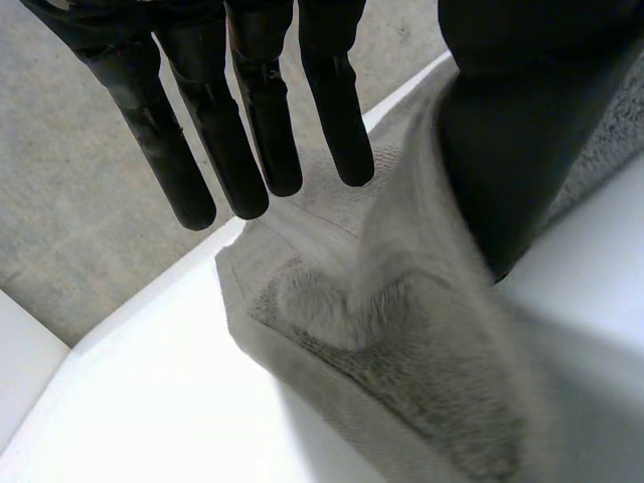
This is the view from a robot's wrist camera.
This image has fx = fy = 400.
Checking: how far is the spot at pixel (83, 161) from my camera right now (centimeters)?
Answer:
Roughly 59 cm from the viewpoint.
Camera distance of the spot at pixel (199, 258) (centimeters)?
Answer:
The spot at pixel (199, 258) sits about 56 cm away.
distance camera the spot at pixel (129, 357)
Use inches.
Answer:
Roughly 14 in.
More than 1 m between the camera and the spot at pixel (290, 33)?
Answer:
No.
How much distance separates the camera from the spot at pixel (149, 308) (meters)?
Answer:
0.47 m, roughly.
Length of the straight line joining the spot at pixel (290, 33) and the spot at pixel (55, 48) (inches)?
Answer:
About 14 in, straight-line.
